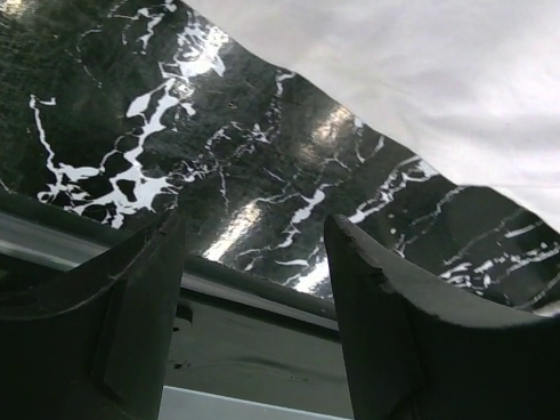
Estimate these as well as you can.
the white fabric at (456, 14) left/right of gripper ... Right
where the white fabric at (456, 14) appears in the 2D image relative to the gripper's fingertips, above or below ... Above
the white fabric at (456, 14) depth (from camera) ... 18.7 cm
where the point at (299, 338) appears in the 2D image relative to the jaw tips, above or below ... Below
